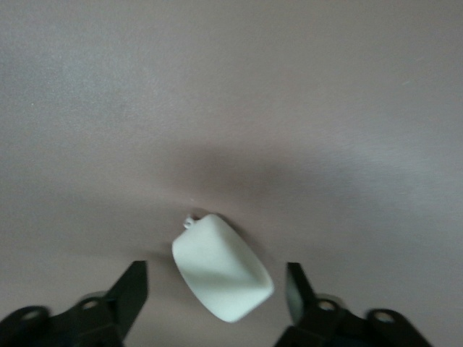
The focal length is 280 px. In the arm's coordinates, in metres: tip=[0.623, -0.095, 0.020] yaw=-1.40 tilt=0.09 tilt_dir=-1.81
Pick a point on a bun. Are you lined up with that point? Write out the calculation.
Bun: pixel (223, 268)
Going straight down, the gripper lands at: (216, 282)
Gap right in the image ≈ 0.004 m
Gap up in the image ≈ 0.011 m
Image right, in the arm's axes = (cos(yaw), sin(yaw)) = (cos(-1.40), sin(-1.40)) = (0.170, -0.985)
Image up, in the arm's axes = (-sin(yaw), cos(yaw)) = (0.985, 0.170)
Move = gap right × image right + gap up × image up = 0.004 × (0.170, -0.985) + 0.011 × (0.985, 0.170) = (0.012, -0.002) m
Target = tip + move = (0.623, -0.095) + (0.012, -0.002) = (0.635, -0.097) m
Length of the move = √(0.012² + (-0.002)²) = 0.012 m
Lined up (within 0.02 m)? 0.012 < 0.02, so yes
